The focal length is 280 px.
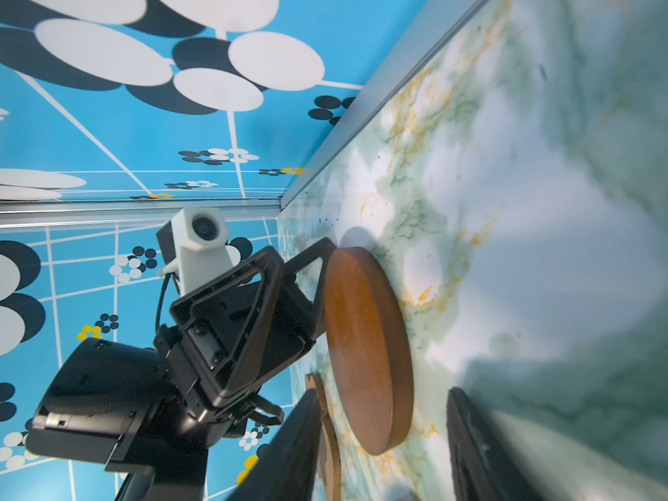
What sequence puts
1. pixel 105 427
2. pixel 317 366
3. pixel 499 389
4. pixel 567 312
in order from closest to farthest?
pixel 567 312 < pixel 499 389 < pixel 105 427 < pixel 317 366

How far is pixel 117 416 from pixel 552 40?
30.7cm

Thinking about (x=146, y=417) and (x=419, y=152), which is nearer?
(x=419, y=152)

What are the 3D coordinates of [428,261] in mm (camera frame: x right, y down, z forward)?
(37, 4, 103)

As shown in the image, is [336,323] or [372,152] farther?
[336,323]

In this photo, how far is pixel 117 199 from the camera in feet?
1.833

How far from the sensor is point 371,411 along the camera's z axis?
0.475 feet

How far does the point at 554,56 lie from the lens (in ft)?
0.171

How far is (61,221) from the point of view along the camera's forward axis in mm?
554

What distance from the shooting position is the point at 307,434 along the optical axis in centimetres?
7.9

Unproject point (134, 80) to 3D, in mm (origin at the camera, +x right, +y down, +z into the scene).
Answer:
(-126, -104, 204)

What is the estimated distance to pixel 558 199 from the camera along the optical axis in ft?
0.178

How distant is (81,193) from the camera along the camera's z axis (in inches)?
20.12

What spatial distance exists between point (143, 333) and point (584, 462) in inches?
27.31

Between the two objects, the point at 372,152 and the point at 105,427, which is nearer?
the point at 372,152

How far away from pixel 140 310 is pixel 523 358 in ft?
2.229

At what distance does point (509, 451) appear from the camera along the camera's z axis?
74mm

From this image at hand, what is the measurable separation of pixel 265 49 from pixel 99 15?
0.072m

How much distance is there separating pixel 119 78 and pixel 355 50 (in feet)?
0.501

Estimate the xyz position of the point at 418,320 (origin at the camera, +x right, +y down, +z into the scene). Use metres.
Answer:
(0.036, 0.028, 0.115)

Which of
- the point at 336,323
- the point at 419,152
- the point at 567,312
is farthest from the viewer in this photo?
the point at 336,323

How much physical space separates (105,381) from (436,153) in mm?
270

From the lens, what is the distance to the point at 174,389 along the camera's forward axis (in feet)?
0.826
